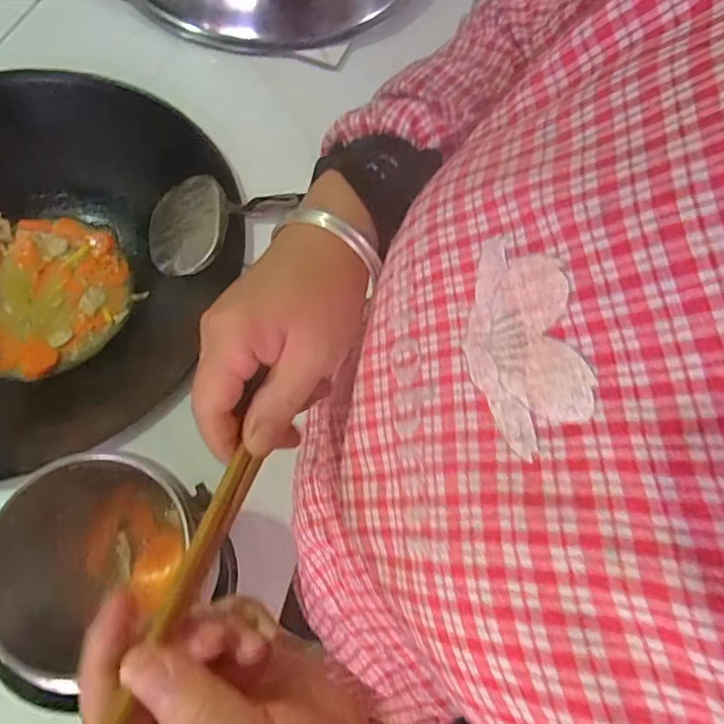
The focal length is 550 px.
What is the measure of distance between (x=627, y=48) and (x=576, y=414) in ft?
0.451

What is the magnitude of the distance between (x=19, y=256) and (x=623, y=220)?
2.400 feet

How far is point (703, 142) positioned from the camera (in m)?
0.169

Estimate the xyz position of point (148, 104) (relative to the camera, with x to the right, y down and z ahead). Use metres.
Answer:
(-0.284, -0.342, 0.666)

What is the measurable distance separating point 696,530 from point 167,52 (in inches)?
31.86

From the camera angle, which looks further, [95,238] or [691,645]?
[95,238]

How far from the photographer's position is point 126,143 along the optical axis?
684 mm

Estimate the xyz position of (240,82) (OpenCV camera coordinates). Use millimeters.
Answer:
(-169, -387, 709)

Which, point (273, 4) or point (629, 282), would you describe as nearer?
point (629, 282)

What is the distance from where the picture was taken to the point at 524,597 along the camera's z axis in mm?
184

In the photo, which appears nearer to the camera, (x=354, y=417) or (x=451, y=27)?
(x=354, y=417)

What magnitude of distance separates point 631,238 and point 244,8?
77.5 centimetres

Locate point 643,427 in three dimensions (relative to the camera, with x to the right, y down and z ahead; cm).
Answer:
(7.9, 1.7, 17.5)

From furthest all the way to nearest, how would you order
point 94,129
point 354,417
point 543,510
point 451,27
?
point 451,27
point 94,129
point 354,417
point 543,510

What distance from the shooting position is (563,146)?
0.681 feet

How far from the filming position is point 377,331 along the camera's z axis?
0.848ft

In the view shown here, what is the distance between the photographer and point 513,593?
18.6 centimetres

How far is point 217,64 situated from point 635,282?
0.715 m

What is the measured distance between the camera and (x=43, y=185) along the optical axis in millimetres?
681

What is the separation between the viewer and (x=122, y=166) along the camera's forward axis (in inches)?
27.56

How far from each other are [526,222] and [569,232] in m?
0.019

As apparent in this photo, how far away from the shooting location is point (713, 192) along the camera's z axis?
6.41 inches

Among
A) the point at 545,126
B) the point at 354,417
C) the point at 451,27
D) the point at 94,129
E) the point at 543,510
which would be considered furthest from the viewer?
the point at 451,27
